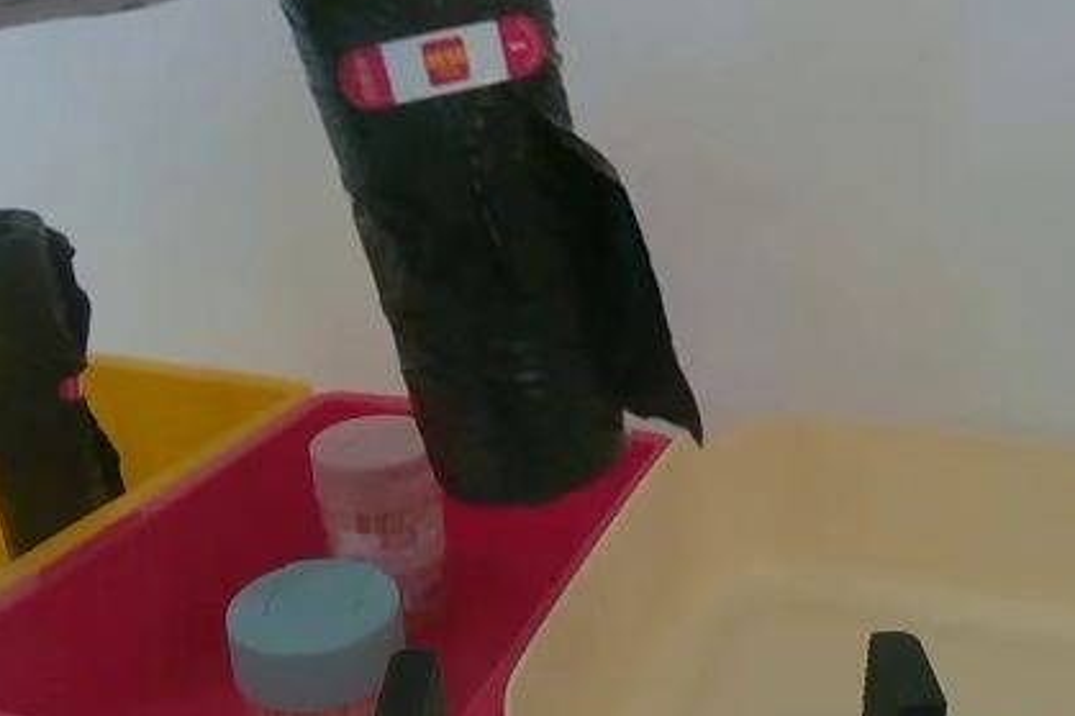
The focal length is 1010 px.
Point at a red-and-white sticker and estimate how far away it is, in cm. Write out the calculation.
Pixel: (475, 55)
Edge pixels: (342, 84), (546, 41)
Span in the image = √((546 − 342)² + (84 − 41)²) = 208 px
Physical span ≈ 3.6 cm
Depth = focal length × physical span ÷ span in the image = 1010 × 3.6 ÷ 208 = 17.5 cm
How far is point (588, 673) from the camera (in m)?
0.333
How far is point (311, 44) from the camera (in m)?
0.171
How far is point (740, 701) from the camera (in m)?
0.390
